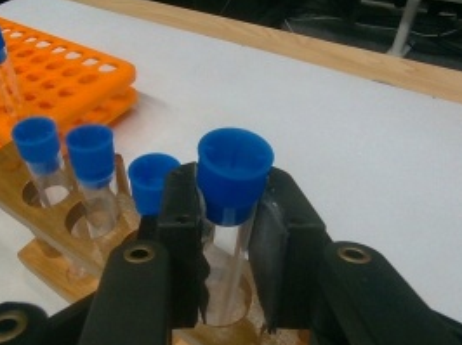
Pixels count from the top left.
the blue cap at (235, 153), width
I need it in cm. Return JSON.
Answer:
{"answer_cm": 1.4}
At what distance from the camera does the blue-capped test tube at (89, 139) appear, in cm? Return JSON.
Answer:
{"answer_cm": 13.2}
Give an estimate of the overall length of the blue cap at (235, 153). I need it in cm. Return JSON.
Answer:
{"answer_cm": 2.0}
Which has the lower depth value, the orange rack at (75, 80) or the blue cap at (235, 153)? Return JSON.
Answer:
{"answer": "blue cap"}
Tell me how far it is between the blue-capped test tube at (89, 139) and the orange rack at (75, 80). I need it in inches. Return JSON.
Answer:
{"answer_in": 7.7}
